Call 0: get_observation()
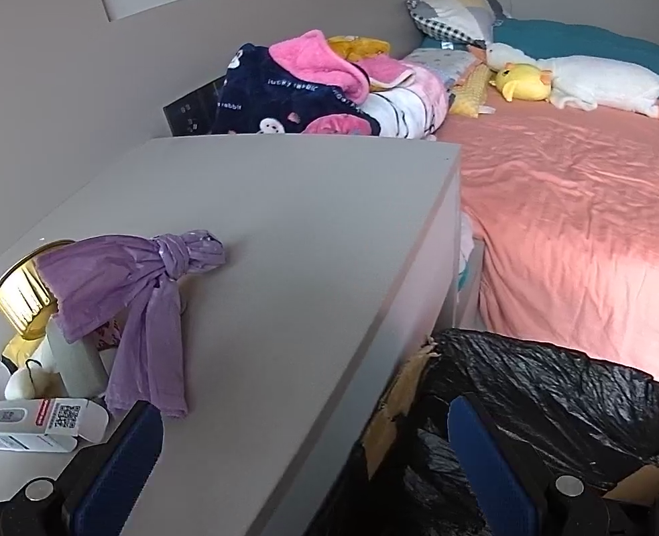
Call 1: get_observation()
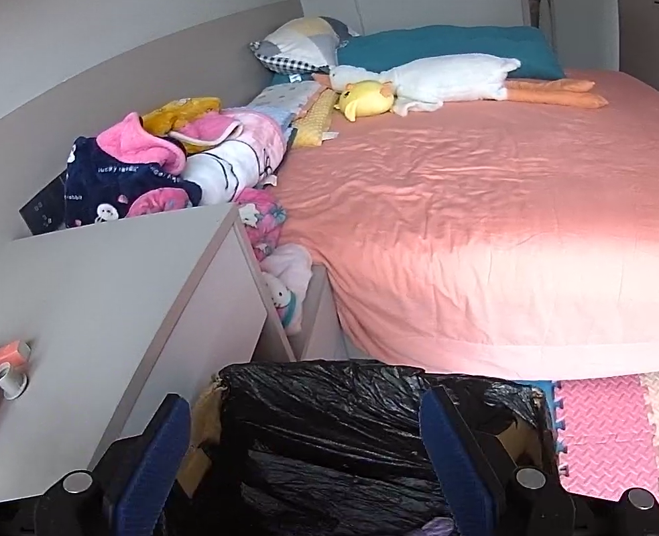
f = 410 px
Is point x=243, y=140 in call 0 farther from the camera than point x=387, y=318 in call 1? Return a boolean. false
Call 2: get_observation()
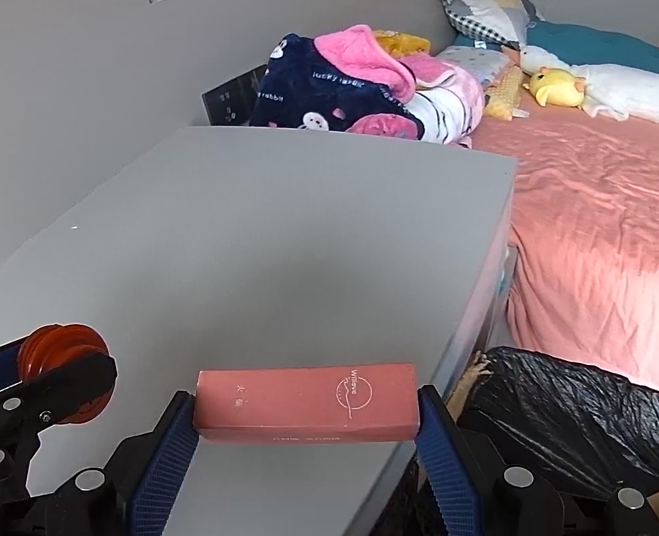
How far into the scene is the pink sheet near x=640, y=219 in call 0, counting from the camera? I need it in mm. 704 millimeters
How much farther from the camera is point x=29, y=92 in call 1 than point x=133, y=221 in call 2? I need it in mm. 212 millimeters
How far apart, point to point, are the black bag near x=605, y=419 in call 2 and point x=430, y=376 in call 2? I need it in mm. 201 millimeters
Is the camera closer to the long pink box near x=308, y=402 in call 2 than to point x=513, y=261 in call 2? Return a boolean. true
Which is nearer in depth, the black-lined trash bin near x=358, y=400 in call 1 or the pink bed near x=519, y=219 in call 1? the black-lined trash bin
